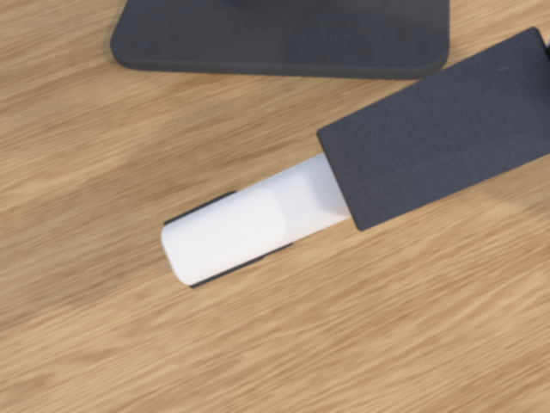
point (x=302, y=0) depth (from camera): 44.3 cm
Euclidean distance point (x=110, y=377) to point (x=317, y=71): 21.7 cm
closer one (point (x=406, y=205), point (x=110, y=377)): Point (x=406, y=205)
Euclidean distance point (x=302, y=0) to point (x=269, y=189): 27.8 cm
